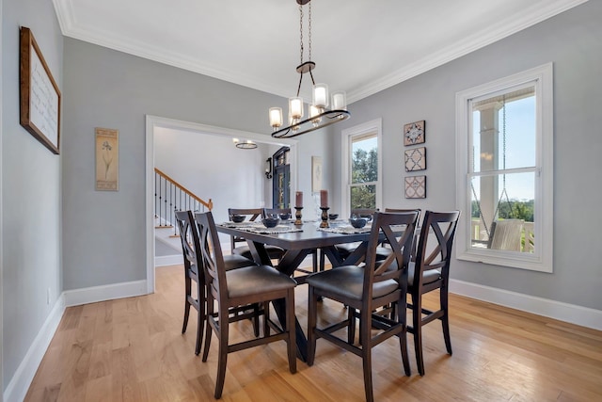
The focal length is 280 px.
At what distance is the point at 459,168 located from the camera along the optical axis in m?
3.24

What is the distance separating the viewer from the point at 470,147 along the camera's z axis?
322 cm

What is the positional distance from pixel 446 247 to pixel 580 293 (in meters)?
1.60

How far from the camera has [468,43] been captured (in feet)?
10.2

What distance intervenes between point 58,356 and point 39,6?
249cm

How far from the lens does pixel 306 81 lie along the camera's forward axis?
4207mm

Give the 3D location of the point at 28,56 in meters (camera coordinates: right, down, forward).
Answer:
(-1.58, -0.83, 1.61)

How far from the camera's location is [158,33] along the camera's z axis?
9.95 feet

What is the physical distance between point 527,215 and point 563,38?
1634 mm

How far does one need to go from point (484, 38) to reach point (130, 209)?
4.36 meters

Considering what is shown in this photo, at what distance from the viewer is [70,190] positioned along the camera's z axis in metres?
2.88

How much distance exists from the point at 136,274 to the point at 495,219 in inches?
161

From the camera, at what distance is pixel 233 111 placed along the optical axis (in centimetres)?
396

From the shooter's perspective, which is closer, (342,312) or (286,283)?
(286,283)

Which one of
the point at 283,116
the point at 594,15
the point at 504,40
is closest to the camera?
the point at 594,15

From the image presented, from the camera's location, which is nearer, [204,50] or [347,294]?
[347,294]

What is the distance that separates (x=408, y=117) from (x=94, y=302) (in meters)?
4.36

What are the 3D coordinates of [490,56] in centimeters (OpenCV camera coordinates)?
(204, -155, 300)

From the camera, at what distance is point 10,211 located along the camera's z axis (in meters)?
1.46

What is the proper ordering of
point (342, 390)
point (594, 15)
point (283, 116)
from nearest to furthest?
point (342, 390) < point (594, 15) < point (283, 116)

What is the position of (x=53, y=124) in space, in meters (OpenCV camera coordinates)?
(-2.08, -0.64, 2.34)

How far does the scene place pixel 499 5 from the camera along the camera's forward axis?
101 inches

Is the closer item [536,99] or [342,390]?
[342,390]
